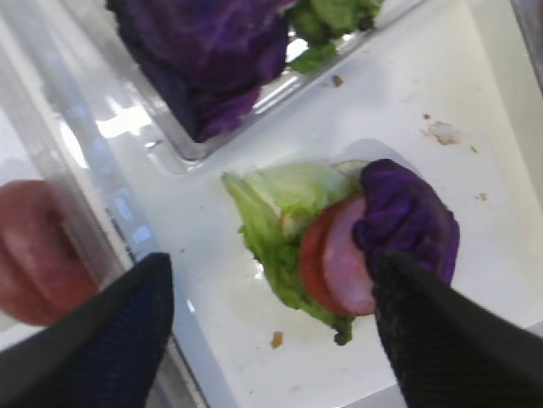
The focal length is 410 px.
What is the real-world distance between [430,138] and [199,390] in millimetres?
217

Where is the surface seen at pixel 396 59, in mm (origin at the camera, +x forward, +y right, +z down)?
(250, 74, -74)

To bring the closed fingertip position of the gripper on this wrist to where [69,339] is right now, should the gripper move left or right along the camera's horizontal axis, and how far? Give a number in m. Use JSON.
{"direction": "left", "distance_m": 0.036}

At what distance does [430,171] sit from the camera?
0.851 ft

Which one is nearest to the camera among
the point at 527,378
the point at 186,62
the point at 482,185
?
the point at 527,378

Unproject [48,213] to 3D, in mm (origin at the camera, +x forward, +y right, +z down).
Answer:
(216, -115, 15)

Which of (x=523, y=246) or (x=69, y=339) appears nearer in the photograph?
(x=69, y=339)

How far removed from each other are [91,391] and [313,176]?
0.181 meters

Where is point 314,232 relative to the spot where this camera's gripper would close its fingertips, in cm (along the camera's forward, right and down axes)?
(9.9, 2.1, -0.3)

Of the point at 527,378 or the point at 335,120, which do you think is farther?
the point at 335,120

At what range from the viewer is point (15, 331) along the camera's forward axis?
261 mm

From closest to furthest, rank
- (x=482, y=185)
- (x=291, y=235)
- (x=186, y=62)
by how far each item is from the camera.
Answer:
(x=186, y=62) → (x=291, y=235) → (x=482, y=185)

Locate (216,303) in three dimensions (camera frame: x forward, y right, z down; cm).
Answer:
(26.4, -3.5, 7.5)

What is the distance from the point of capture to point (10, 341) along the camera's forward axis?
10.33 inches

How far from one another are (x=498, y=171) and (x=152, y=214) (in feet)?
0.709

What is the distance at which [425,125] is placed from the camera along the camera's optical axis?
0.255 m

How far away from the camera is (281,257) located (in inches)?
9.55

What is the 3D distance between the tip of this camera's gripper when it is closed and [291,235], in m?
0.121

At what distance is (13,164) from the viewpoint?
0.246m

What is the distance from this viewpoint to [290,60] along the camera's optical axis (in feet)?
0.785

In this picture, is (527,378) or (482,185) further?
(482,185)

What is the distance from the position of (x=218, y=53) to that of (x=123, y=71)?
0.064 metres

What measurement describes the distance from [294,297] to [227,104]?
0.399 ft

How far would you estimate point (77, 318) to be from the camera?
0.267 ft

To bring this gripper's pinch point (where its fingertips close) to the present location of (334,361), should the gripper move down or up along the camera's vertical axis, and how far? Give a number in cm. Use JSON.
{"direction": "down", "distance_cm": 8.8}

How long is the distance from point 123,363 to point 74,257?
6.01 inches

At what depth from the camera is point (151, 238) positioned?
0.833 ft
